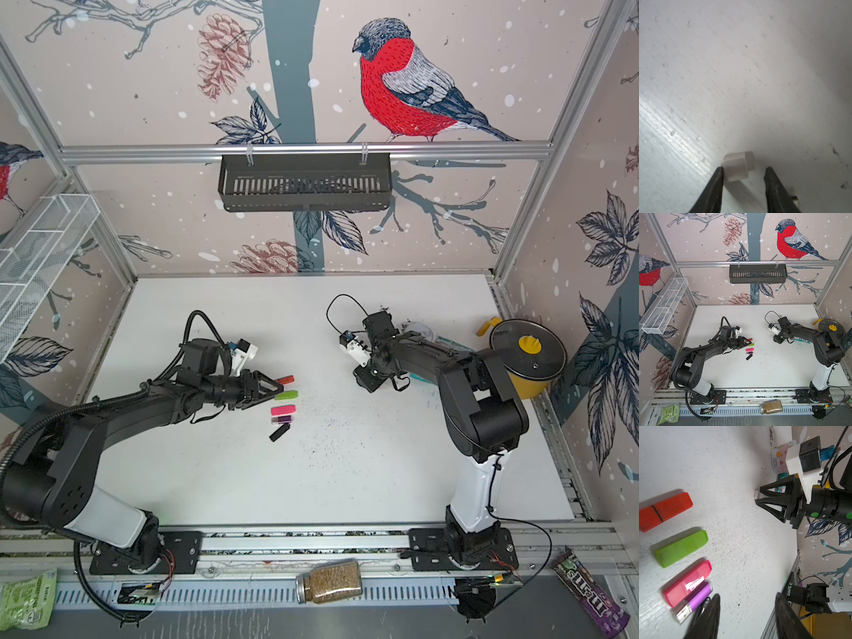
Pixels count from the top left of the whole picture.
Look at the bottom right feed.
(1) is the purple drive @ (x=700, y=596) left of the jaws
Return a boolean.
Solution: true
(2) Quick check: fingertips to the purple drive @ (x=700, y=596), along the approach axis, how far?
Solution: around 4 centimetres
